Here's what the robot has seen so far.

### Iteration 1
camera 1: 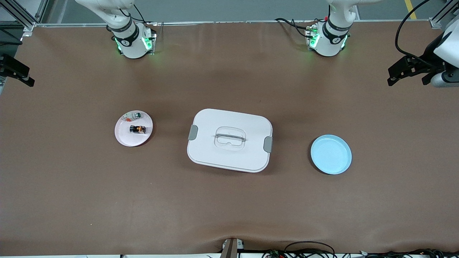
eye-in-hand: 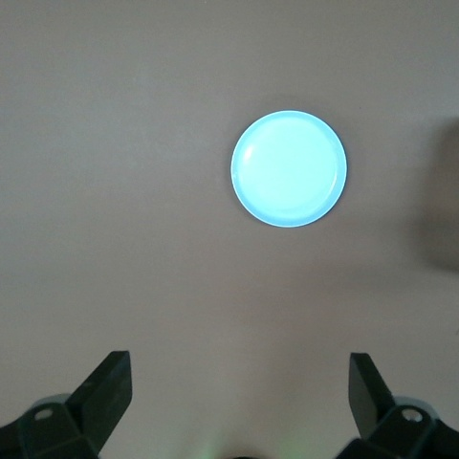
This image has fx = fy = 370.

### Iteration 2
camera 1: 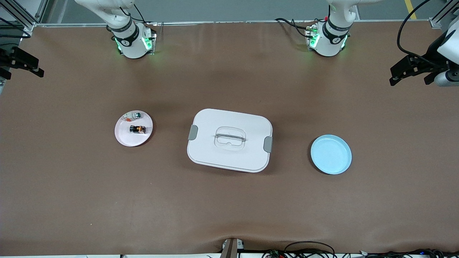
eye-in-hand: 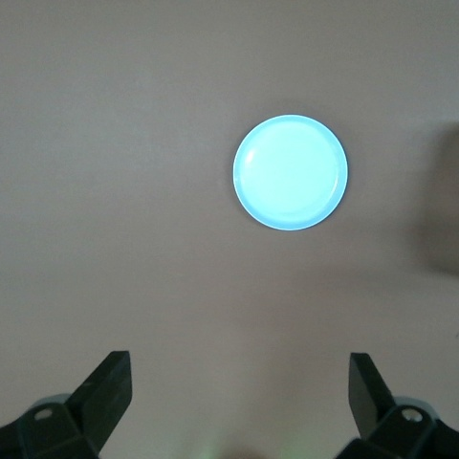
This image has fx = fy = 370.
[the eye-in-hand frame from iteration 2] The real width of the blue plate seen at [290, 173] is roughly 188 mm.
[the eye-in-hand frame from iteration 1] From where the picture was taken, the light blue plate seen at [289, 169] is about 606 mm away.
